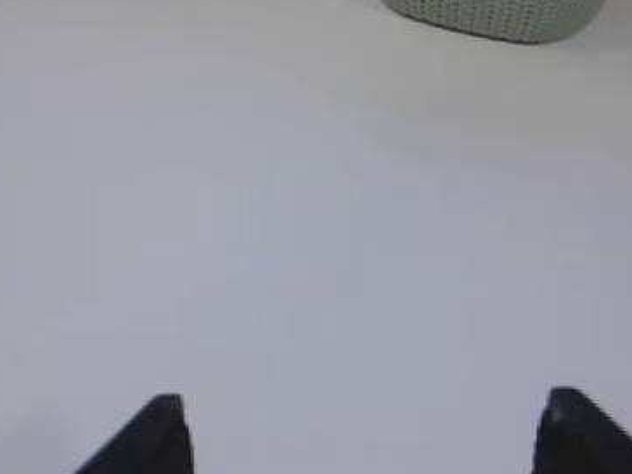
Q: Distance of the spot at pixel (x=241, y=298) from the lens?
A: 39.5cm
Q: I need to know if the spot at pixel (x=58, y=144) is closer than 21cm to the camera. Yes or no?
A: no
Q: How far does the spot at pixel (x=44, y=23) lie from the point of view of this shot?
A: 51.5cm
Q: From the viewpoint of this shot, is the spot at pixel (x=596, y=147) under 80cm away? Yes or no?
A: yes
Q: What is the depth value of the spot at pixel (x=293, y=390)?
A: 36.6cm
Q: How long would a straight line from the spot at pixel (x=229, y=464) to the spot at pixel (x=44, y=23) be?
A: 30.2cm
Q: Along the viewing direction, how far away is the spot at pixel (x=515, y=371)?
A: 36.8cm
